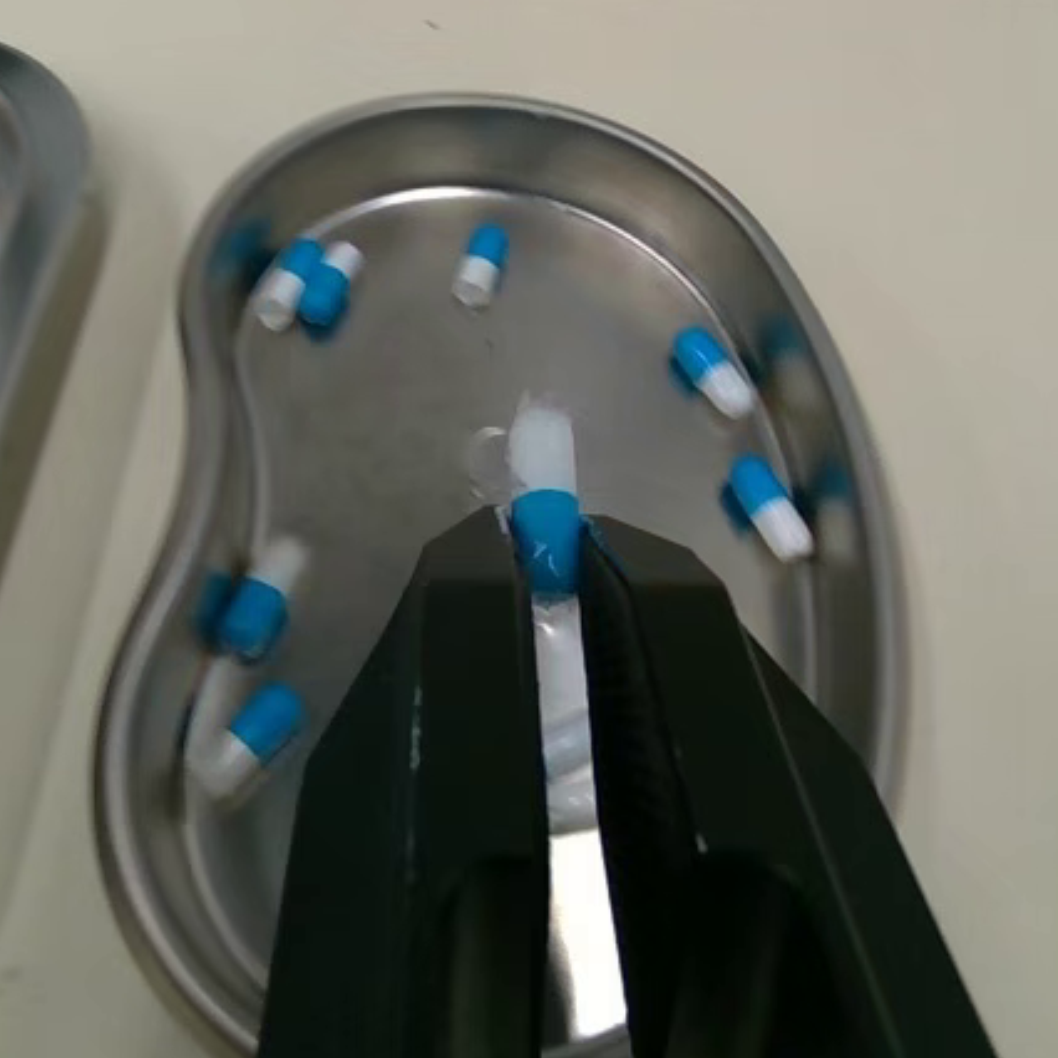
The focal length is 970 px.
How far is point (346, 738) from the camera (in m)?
0.07
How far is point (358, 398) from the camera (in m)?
0.19
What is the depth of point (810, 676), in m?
0.15
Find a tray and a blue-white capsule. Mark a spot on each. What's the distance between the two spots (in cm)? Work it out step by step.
Tray: at (346, 443), depth ≈ 17.9 cm
Blue-white capsule: at (763, 502), depth ≈ 16.8 cm
Gap in the image plane ≈ 7.5 cm
Depth gap = 17.9 - 16.8 = 1.1 cm
Distance = √(gap in the image plane² + depth gap²) = √(7.5² + 1.1²) = 7.6 cm
